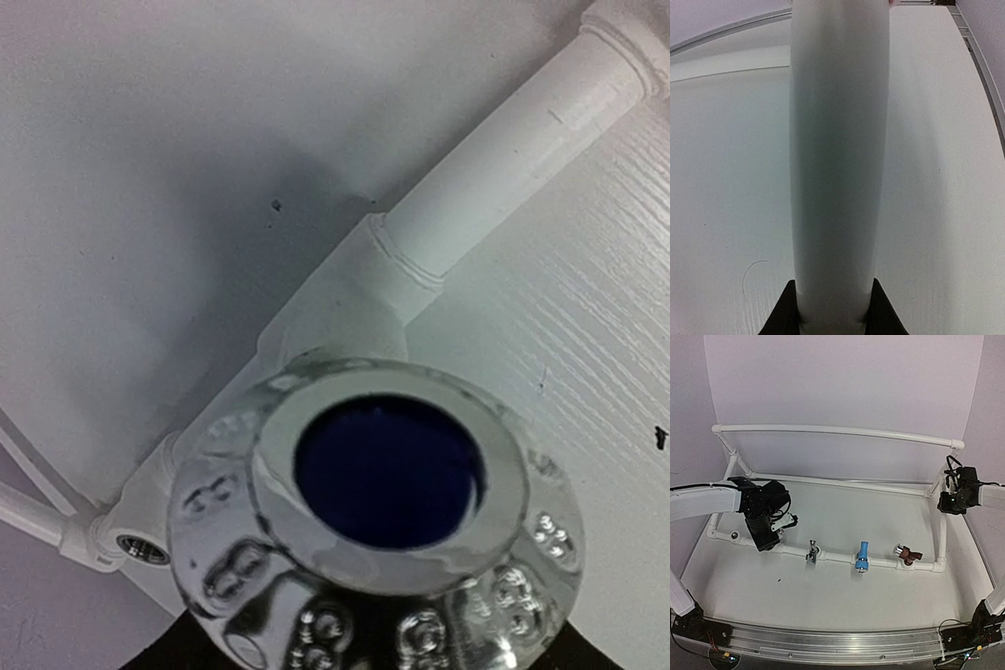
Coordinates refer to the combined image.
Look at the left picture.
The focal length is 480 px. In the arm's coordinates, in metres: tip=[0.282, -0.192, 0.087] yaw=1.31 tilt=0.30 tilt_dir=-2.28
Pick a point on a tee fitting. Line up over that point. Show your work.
Tee fitting: at (339, 302)
Going straight down, the gripper lands at: (445, 390)
Offset right in the image ≈ -0.029 m
Offset up in the image ≈ 0.041 m
Image right, in the arm's axes = (cos(yaw), sin(yaw)) = (cos(1.31), sin(1.31)) = (0.258, 0.966)
Image up, in the arm's axes = (-sin(yaw), cos(yaw)) = (-0.966, 0.258)
Move = offset right * image right + offset up * image up = -0.029 * (0.258, 0.966) + 0.041 * (-0.966, 0.258) = (-0.047, -0.017) m
New position = tip + move = (0.282, -0.192) + (-0.047, -0.017) = (0.235, -0.209) m
Length of the move = sqrt((-0.047)^2 + (-0.017)^2) = 0.050 m
Already lined up (within 0.02 m)? 0.050 >= 0.02, so no
